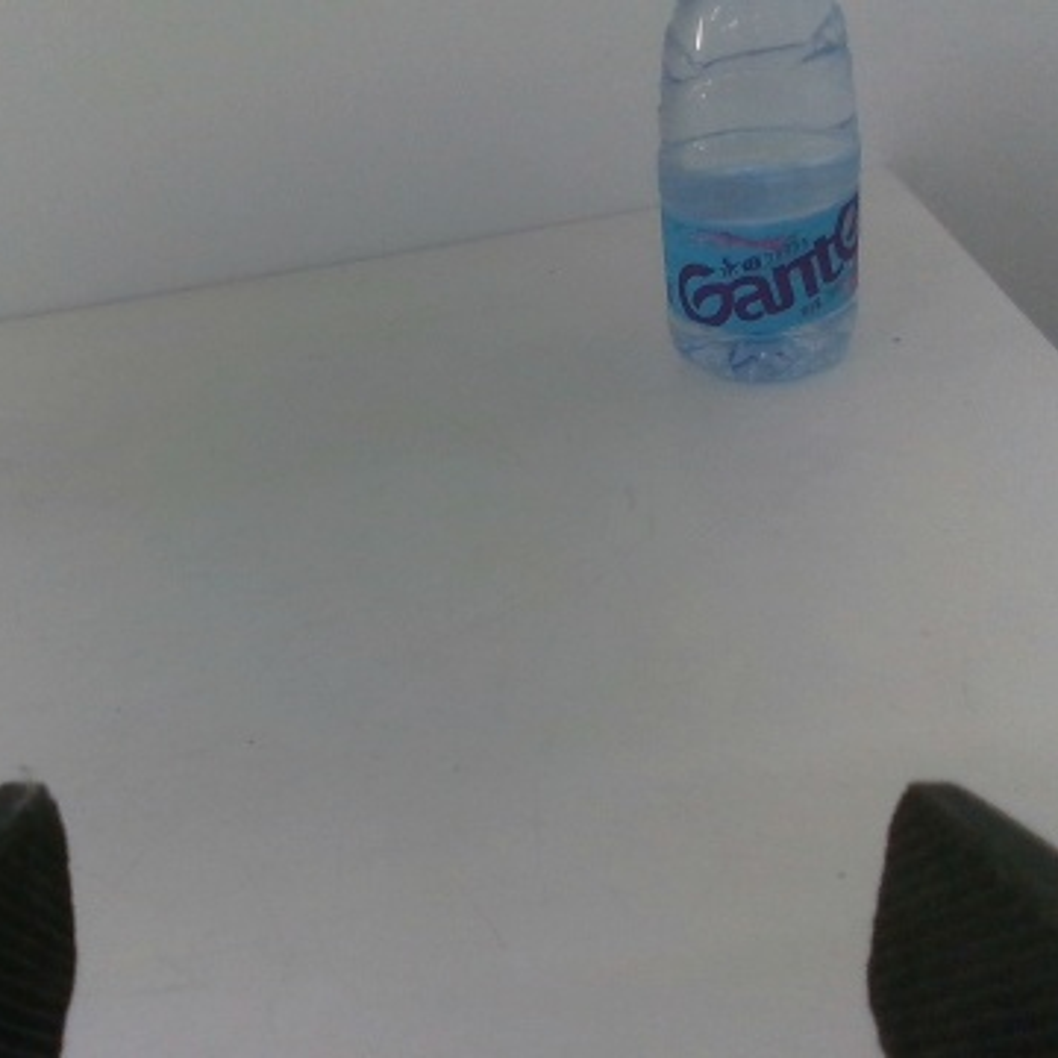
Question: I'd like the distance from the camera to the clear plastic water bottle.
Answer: 42.3 centimetres

